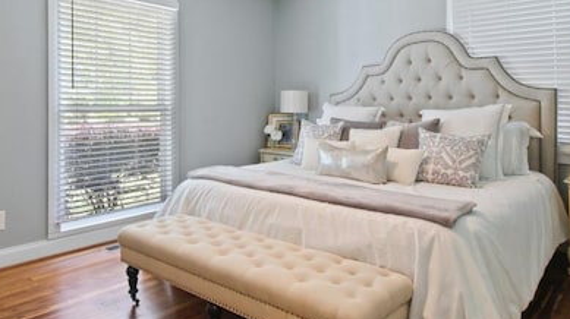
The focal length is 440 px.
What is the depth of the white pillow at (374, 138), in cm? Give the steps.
Opposite edges: (348, 137), (399, 137)
True size ≈ 37.5 cm
Apparent size = 399 − 348 = 51 px
Distance = focal length × true size / apparent size = 440 × 37.5 / 51 = 323.5 cm
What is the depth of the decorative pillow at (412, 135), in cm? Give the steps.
Opposite edges: (398, 137), (439, 131)
True size ≈ 30.5 cm
Apparent size = √((439 − 398)² + (137 − 131)²) = 41 px
Distance = focal length × true size / apparent size = 440 × 30.5 / 41 = 327.3 cm
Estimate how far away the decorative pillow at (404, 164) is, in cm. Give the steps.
Opposite edges: (404, 148), (404, 184)
True size ≈ 23.3 cm
Apparent size = 184 − 148 = 36 px
Distance = focal length × true size / apparent size = 440 × 23.3 / 36 = 284.8 cm
